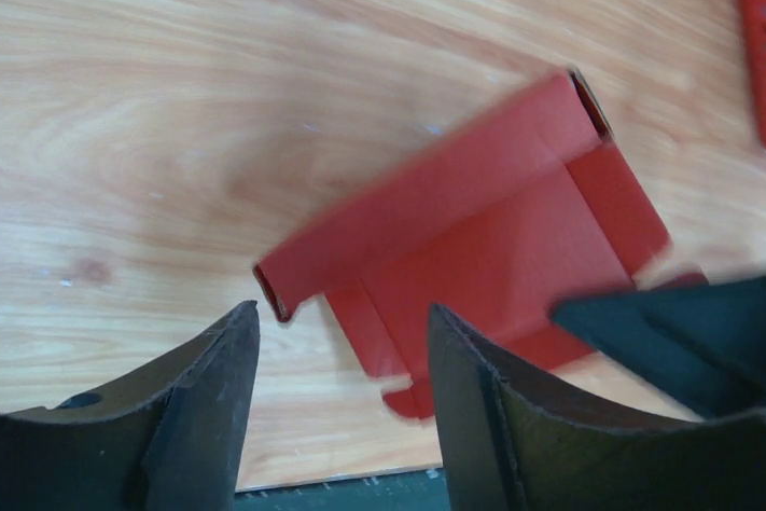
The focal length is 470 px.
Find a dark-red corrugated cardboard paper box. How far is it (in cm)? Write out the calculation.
Location: (485, 224)
Edge pixels: (353, 345), (632, 173)
Size in the image = sqrt((632 - 353)**2 + (345 - 173)**2) = 328 px
True size ~ 15.1 cm
Depth = focal length * true size / size in the image = 470 * 15.1 / 328 = 21.6 cm
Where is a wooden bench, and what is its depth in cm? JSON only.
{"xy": [97, 155], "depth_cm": 20.7}
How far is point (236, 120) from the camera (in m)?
0.23
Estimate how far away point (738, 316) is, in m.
0.17
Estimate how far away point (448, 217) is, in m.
0.18
